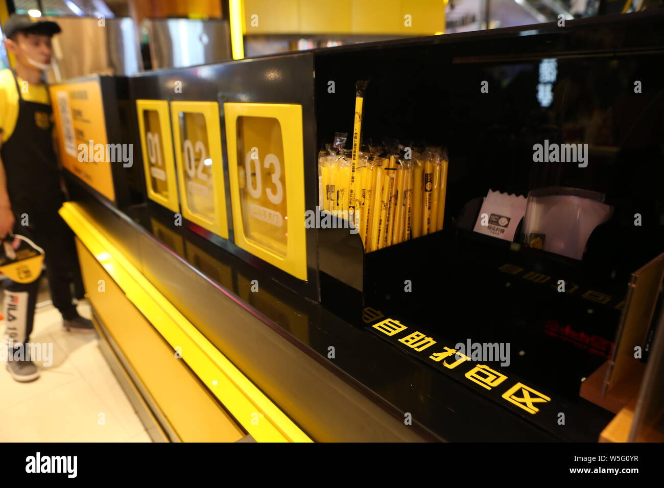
Along the viewing direction, how far away is the yellow sign with chinese text located at (84, 133)? A rough figure will do.
1.6 metres
